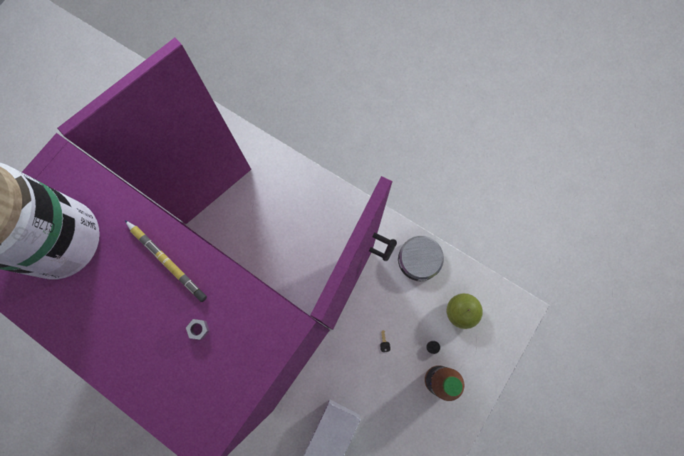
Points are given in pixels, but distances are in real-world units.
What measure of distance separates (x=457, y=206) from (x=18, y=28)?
58.17 inches

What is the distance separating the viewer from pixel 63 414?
941 mm

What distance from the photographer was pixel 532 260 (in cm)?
190.8

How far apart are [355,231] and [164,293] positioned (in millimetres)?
213

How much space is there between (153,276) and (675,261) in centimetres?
199.3

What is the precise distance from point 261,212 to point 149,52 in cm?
144.5

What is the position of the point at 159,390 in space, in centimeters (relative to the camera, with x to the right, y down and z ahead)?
(-18.6, 16.5, 51.4)

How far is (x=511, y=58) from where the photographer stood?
2.090 m

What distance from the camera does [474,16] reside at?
7.000ft

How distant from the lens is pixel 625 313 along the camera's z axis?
186.2 cm

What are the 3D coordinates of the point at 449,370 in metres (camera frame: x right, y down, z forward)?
(0.182, 0.241, 0.859)

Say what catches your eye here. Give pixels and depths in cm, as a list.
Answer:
- nut [192, 326]: 52.0 cm
- can [420, 258]: 96.3 cm

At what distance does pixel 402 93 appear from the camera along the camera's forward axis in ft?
6.757

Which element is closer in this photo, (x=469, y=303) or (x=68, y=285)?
(x=68, y=285)

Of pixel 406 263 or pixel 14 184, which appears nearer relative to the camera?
pixel 14 184

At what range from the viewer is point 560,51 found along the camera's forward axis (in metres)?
2.094

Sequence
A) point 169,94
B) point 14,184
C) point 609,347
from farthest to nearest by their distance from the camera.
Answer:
point 609,347 > point 169,94 > point 14,184

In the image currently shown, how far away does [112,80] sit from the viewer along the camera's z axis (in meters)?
1.087
